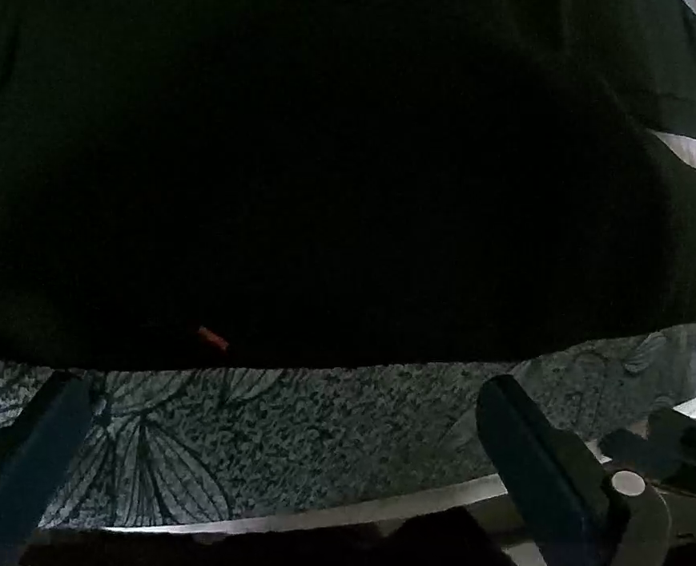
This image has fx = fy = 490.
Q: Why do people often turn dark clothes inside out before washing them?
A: To help prevent fading
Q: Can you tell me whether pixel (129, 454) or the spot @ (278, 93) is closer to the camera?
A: pixel (129, 454)
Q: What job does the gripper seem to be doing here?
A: Handling or folding dark cloth
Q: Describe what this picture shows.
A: A large piece of very dark fabric with a small reddish mark lies over a grey leaf-patterned cloth, with two gripper fingers reaching in from the bottom.
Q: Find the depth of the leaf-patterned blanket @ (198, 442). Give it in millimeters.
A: 130 mm
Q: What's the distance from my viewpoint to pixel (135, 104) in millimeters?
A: 134 mm
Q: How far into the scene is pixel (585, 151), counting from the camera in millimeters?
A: 209 mm
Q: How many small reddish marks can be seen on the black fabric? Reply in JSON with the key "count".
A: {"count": 1}
